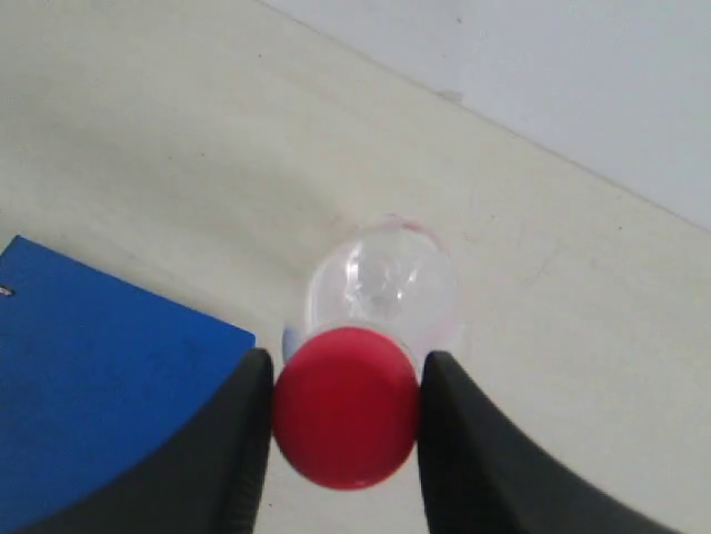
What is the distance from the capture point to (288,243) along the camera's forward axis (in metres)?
0.358

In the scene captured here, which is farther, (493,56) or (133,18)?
(133,18)

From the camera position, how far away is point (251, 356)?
0.112m

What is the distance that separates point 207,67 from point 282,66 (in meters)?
0.058

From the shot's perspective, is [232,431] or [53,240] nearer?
[232,431]

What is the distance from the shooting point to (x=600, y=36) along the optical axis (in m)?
0.336

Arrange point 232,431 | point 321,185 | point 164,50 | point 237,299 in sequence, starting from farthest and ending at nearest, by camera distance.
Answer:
point 164,50 → point 321,185 → point 237,299 → point 232,431

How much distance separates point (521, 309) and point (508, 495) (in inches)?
11.67

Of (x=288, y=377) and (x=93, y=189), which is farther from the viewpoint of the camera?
(x=93, y=189)

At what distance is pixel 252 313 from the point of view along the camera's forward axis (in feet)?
1.087

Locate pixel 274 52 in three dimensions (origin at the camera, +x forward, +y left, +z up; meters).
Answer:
(0.444, 0.064, 0.155)

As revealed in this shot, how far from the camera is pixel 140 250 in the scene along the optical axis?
34.5 cm

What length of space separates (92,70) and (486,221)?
313mm

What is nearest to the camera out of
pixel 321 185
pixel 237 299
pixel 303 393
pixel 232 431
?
pixel 232 431

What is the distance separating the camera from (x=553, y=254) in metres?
0.374

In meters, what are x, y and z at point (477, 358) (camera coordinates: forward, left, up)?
(0.331, -0.074, -0.069)

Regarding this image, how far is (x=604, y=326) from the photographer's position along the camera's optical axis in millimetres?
350

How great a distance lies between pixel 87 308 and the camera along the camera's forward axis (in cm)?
30.8

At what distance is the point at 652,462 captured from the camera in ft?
1.018

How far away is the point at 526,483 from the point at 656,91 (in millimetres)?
341

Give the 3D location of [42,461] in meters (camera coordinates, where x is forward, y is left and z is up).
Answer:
(0.269, 0.151, -0.105)

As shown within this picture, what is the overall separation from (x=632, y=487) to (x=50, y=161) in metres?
0.409

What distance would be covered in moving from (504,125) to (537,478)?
0.385 metres
